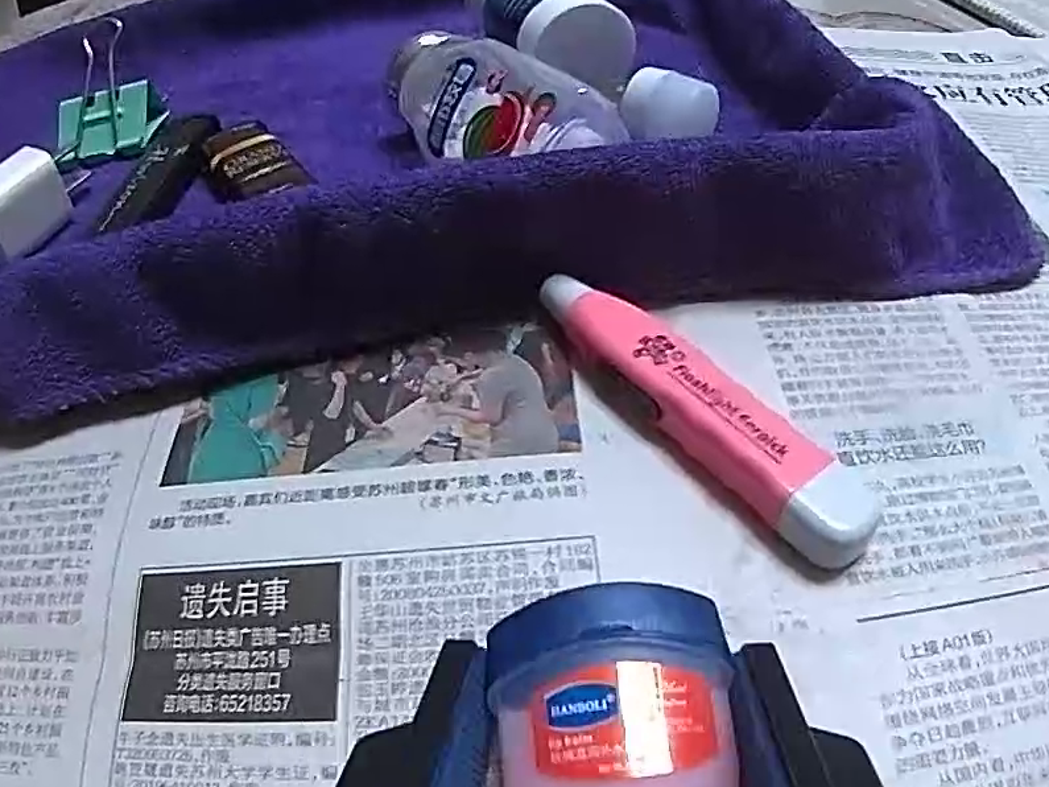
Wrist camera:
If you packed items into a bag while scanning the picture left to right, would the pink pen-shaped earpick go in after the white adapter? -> yes
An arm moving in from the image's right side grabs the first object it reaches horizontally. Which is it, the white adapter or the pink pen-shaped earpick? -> the pink pen-shaped earpick
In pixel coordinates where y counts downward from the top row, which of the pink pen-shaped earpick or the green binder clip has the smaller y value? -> the green binder clip
